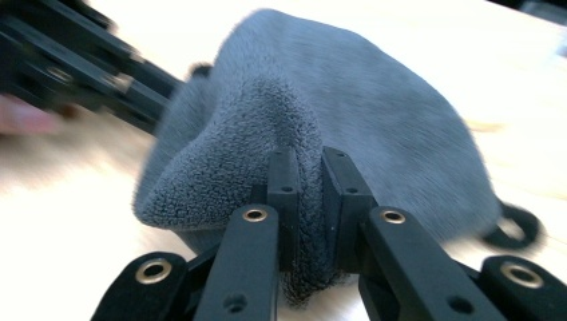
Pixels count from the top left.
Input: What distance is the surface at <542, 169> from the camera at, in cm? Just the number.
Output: 20.7
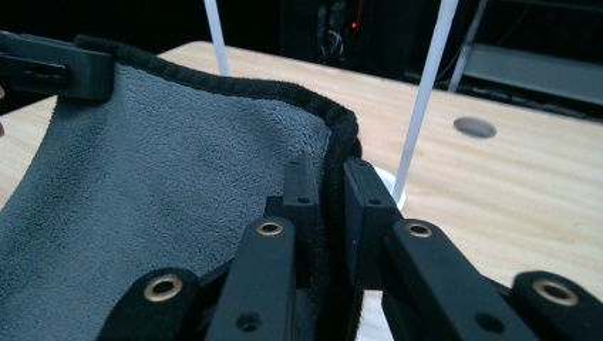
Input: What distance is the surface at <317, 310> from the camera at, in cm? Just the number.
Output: 8.7
